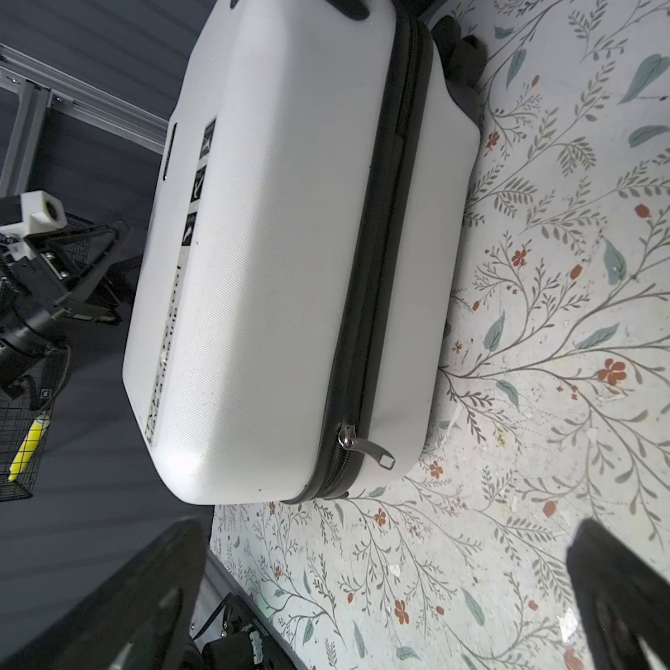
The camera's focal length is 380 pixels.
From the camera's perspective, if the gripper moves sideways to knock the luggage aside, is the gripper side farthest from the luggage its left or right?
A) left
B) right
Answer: B
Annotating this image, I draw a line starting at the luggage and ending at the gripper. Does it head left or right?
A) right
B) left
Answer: A
